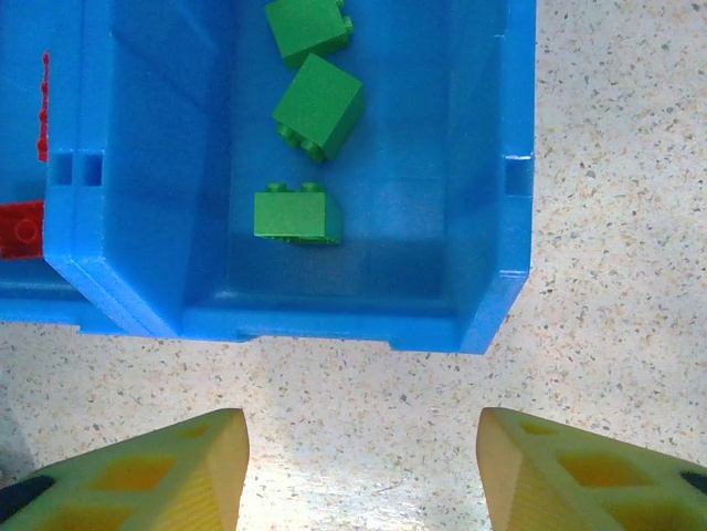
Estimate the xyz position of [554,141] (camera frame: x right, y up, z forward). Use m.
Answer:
(0.112, 0.072, 0.242)

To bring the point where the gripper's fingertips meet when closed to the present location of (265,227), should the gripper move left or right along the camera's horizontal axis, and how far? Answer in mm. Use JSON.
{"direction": "left", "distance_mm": 40}

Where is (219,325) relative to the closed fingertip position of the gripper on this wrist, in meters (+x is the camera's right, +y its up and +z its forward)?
(-0.064, 0.009, 0.107)

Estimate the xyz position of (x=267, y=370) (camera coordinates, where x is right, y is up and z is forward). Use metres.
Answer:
(-0.051, -0.059, 0.255)

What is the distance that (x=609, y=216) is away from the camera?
0.239 metres

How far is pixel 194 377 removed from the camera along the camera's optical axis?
0.848 feet

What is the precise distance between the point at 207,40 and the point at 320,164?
0.278 ft

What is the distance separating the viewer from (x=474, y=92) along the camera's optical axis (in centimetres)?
17.7

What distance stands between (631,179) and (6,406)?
0.398 m

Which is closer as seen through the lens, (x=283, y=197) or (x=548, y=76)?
(x=283, y=197)

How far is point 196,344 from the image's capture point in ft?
0.849

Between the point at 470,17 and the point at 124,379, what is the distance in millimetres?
273

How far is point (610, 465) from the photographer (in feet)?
0.228

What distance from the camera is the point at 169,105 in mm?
185

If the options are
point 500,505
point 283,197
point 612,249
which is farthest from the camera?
point 612,249

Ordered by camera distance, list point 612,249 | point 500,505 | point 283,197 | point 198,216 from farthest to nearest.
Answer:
point 612,249 > point 198,216 > point 283,197 > point 500,505

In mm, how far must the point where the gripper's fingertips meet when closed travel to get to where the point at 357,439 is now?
170

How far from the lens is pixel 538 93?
24.2 centimetres

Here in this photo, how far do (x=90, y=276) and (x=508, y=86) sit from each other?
0.157 metres

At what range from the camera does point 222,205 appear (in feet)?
0.799

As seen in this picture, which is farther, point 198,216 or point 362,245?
point 362,245

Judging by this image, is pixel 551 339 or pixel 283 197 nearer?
pixel 283 197

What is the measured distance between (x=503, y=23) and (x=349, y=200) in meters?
0.128

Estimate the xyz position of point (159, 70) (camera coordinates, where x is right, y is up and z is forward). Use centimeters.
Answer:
(-8.0, 8.2, 17.5)

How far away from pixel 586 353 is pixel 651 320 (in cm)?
4.0

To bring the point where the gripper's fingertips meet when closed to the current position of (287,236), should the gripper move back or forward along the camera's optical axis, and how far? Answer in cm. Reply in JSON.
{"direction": "forward", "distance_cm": 9.3}

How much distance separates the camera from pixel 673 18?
237 millimetres
